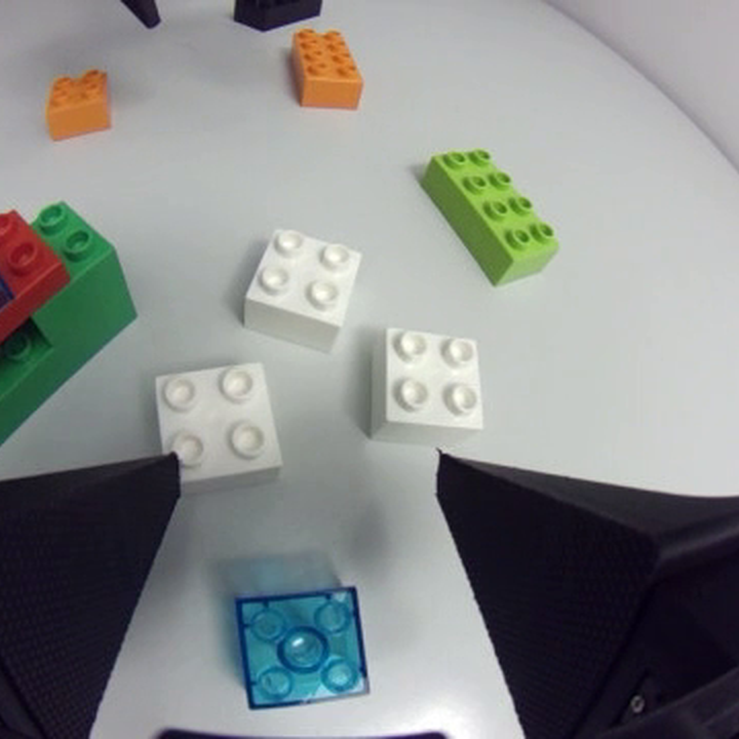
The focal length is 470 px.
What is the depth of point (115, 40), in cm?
25.2
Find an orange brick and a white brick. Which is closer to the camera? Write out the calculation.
Orange brick: pixel (329, 83), depth ≈ 21.5 cm
White brick: pixel (298, 296), depth ≈ 14.5 cm
Depths: 14.5 < 21.5
Answer: white brick
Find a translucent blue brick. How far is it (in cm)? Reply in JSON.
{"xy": [298, 629], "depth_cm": 10.1}
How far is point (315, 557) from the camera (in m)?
0.127
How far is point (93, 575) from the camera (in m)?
0.066
